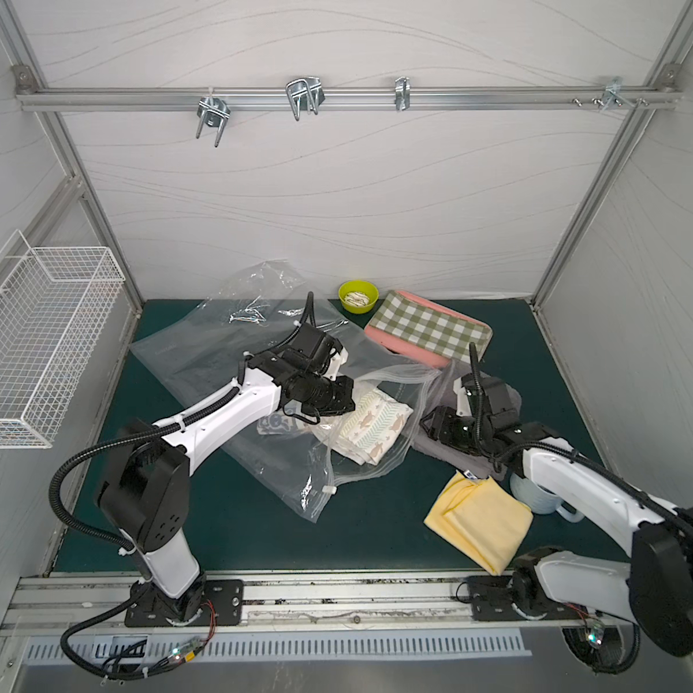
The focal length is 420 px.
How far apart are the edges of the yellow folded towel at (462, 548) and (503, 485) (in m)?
0.160
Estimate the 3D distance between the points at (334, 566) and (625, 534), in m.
0.503
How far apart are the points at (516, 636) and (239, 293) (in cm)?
96.4
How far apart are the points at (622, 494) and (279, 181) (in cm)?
85.8
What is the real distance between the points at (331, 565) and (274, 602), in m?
0.121
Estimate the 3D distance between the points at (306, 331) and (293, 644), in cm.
53.2
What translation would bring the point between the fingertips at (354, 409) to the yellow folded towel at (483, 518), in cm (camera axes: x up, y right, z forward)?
-21.7, 25.7, -0.9
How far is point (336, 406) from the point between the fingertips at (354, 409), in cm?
10.6
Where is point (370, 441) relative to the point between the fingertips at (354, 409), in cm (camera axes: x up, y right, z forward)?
-8.0, 4.0, 6.4
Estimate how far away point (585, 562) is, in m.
0.591
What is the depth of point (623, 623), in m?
0.726
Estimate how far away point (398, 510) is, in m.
0.861
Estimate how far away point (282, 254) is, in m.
1.145
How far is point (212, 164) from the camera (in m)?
0.954
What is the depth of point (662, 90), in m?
0.790
